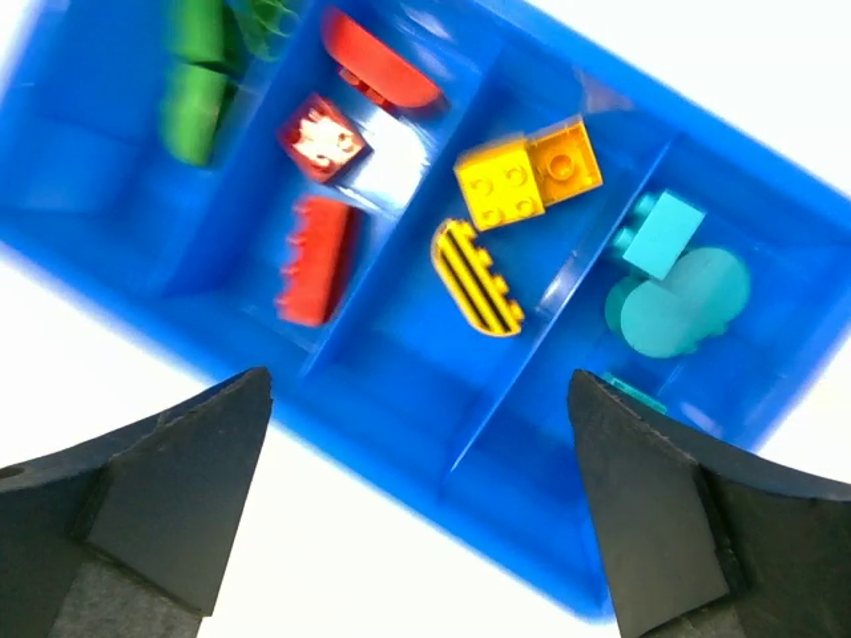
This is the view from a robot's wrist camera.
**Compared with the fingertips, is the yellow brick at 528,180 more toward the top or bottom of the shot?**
Top.

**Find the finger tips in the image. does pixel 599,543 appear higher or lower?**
Lower.

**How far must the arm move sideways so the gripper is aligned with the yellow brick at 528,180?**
0.046 meters to the right.

